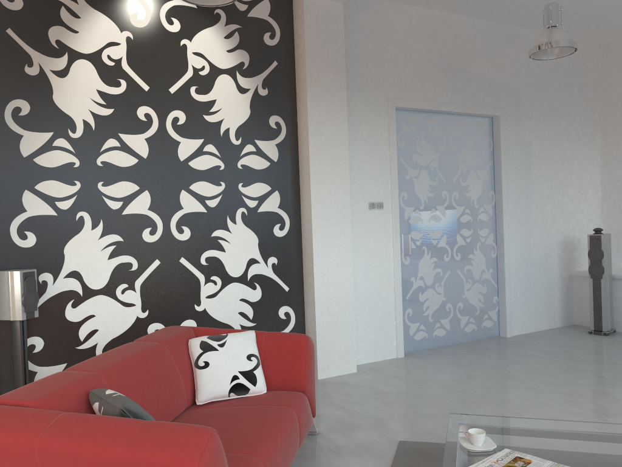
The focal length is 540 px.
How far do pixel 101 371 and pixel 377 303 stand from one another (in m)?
3.22

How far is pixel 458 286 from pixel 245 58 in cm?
323

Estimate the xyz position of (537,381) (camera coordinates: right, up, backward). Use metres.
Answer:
(1.84, -1.20, -4.38)

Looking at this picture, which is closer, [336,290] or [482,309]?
[336,290]

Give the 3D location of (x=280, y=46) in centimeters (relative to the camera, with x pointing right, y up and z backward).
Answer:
(-27, 164, -472)

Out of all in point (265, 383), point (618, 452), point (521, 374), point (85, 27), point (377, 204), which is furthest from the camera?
point (377, 204)

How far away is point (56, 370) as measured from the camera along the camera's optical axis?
153 inches

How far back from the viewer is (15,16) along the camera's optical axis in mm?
3762

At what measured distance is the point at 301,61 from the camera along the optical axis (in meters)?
4.69

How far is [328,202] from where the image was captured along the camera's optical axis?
4723mm

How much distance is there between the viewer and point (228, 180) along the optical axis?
4.50 m

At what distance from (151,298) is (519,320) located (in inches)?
163

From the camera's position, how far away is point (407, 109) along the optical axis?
5445 mm

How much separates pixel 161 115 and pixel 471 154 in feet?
11.1

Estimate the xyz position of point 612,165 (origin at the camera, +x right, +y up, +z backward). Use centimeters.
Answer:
(375, 85, -670)

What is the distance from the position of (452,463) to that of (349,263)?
8.57ft

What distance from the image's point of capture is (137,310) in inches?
163

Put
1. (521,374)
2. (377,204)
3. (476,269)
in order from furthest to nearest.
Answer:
1. (476,269)
2. (377,204)
3. (521,374)

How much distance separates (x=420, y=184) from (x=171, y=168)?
8.49ft

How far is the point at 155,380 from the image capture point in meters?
2.71

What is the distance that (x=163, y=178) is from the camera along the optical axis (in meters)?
4.24

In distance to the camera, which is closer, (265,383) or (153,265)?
(265,383)

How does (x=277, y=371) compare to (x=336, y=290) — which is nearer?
(x=277, y=371)
